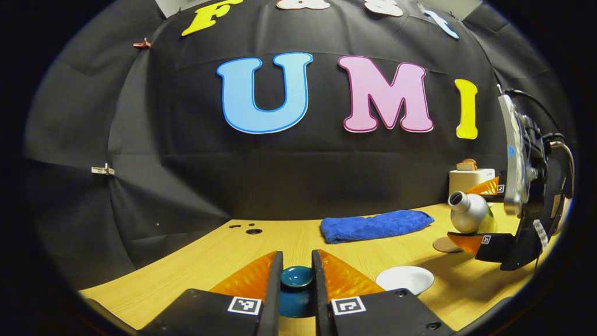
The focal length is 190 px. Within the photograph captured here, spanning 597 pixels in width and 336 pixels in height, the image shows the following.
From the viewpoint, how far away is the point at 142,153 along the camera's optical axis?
0.51 metres

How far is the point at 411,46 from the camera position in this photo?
0.53 meters

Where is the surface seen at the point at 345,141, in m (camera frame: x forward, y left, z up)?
(0.599, -0.159, 0.102)

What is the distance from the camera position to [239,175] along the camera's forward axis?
63.0 cm

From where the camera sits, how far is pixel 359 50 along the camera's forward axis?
54.4 cm

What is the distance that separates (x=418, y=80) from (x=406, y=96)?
0.388ft

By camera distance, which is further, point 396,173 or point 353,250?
point 396,173

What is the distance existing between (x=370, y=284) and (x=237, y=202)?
0.65 meters

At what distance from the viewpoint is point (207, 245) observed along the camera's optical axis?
0.42 metres

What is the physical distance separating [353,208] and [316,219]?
0.15 meters

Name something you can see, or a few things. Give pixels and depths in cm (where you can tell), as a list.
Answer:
- white teacup [397,280]
- round brown coaster [443,244]: 29.7 cm
- white toaster [469,179]
- folded blue towel [376,225]: 48.5 cm
- wooden table [205,256]: 35.1 cm
- dark blue teacup lid [296,277]: 10.4 cm

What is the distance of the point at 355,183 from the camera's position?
62.8 cm

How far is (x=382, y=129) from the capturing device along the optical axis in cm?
58.6

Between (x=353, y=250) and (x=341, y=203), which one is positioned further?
(x=341, y=203)

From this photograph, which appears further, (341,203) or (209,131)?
(341,203)

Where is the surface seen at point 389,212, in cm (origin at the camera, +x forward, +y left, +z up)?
(60.6, -33.4, -18.4)

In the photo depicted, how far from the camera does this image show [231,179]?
24.92 inches

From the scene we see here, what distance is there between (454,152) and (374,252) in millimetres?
602
